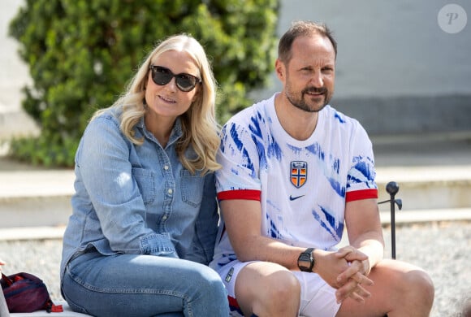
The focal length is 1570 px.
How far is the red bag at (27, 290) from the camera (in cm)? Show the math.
Endpoints: (6, 305), (61, 306)
True size ~ 21.4 cm
Size in pixels = sqrt((61 - 6)**2 + (306 - 305)**2) = 55 px
Distance from the camera = focal length * true size / size in pixels = 1570 * 21.4 / 55 = 610.9 cm
